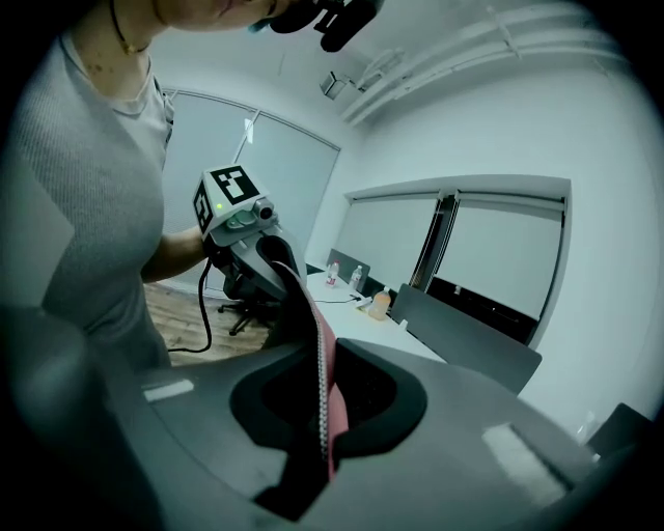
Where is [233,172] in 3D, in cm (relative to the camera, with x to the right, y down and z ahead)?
(-12.5, -10.8, 15.7)

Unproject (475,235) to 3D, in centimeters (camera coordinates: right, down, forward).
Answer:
(87.9, -15.1, 77.3)

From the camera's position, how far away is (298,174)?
1718mm

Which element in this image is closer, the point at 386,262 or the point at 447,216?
the point at 447,216

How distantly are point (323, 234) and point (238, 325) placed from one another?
1.435m

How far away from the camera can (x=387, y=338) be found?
0.689 meters

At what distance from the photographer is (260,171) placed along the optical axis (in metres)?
1.537

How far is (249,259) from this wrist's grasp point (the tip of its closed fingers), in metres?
0.115

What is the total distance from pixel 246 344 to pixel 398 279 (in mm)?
1431

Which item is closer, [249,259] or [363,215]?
[249,259]

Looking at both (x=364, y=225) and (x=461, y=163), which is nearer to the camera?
(x=461, y=163)

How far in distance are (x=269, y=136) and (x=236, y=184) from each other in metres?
1.980

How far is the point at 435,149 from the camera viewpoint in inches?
36.11

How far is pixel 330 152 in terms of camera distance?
180.1 centimetres

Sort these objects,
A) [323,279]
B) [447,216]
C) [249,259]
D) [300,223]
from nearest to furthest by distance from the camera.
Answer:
[249,259] → [447,216] → [323,279] → [300,223]

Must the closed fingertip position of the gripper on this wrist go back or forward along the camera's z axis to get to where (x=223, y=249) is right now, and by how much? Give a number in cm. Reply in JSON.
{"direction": "forward", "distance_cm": 4.7}

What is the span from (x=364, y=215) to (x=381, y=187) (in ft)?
1.360

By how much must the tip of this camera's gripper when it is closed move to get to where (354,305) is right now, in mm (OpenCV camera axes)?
(132, 244, 881)

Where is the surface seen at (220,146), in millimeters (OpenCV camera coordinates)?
(-1276, -1261, 1266)

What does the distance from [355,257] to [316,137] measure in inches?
62.70

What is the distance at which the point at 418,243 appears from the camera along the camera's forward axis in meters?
1.097

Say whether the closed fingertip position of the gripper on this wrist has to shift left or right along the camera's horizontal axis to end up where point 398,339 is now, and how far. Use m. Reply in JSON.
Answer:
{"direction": "right", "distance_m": 0.329}

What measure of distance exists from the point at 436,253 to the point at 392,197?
0.723m

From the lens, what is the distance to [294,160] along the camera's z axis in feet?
5.410

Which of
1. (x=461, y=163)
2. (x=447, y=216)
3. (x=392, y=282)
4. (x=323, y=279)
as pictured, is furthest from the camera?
(x=323, y=279)

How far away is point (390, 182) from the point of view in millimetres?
1286

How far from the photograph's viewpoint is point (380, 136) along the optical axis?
1599 millimetres
